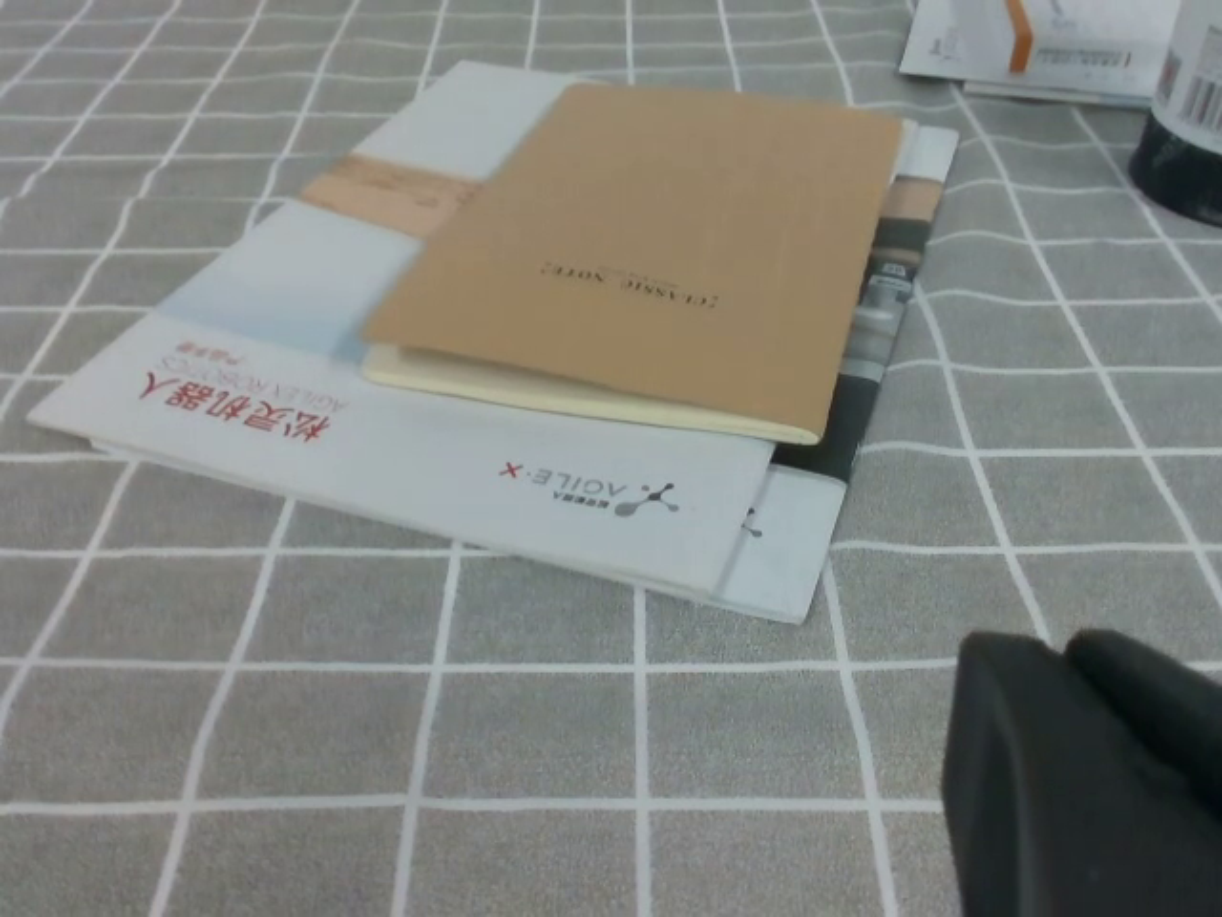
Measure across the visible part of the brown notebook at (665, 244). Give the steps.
Actual size ≈ 14.1 cm
Edges: (470, 200), (858, 288)
Apparent size = √((858 − 470)² + (288 − 200)²) = 398 px
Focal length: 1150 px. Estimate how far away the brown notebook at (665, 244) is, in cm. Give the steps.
Depth = focal length × actual size ÷ apparent size = 1150 × 14.1 ÷ 398 = 40.7 cm
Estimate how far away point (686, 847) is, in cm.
23.8
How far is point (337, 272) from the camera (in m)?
0.406
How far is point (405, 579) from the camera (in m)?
0.297
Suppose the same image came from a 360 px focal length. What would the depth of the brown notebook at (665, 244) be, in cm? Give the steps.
Depth = focal length × actual size ÷ apparent size = 360 × 14.1 ÷ 398 = 12.8 cm
